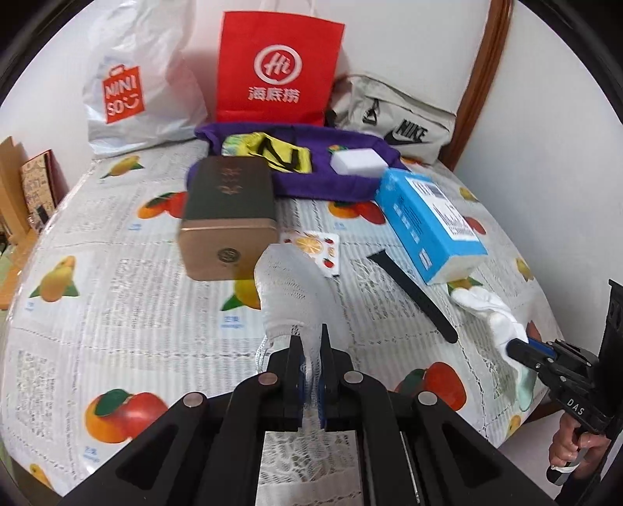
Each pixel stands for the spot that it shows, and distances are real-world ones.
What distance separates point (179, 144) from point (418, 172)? about 0.509 meters
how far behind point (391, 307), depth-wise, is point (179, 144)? about 0.137 meters
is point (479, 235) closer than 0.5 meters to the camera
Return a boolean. true
